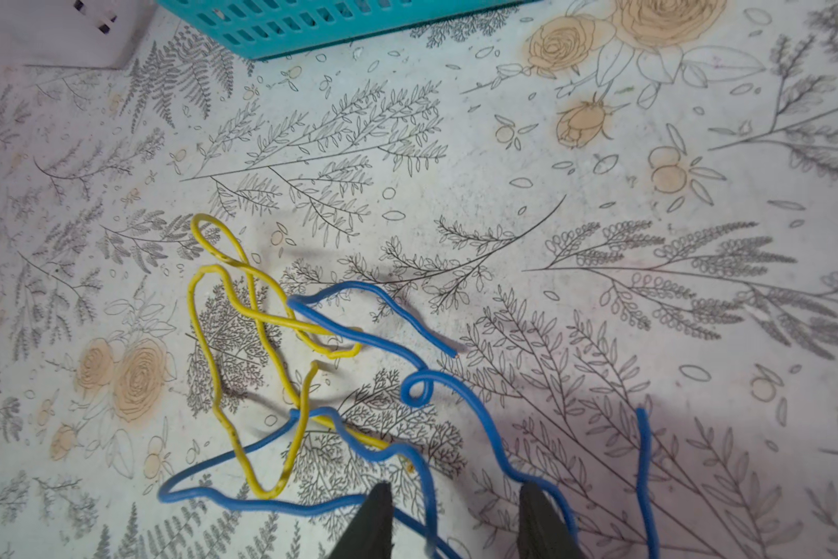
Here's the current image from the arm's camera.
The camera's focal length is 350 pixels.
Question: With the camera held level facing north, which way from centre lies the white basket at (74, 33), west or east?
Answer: west

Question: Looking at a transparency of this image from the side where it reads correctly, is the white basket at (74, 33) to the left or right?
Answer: left

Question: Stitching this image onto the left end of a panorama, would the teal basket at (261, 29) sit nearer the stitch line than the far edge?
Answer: no

